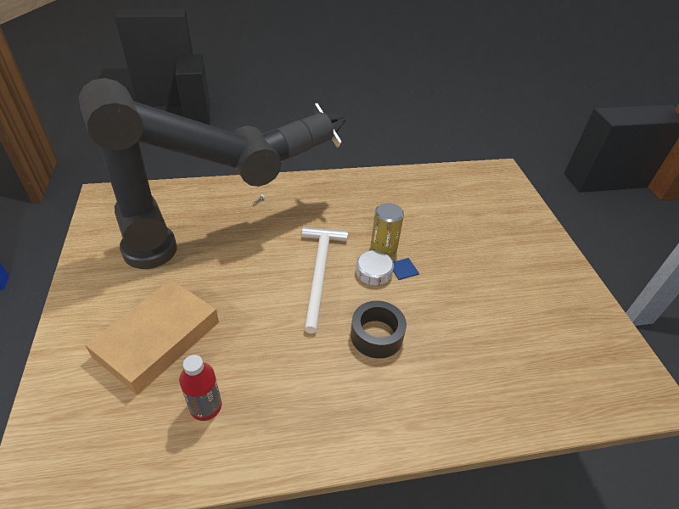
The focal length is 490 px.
depth at the point at [235, 486]	0.79 m
depth at the can @ [387, 228]	1.10 m
depth at the bottle @ [200, 388]	0.79 m
depth at the box @ [153, 335]	0.93 m
depth at the point at [208, 229]	1.21 m
depth at the point at [125, 245]	1.11 m
the point at [175, 27] z-depth	2.53 m
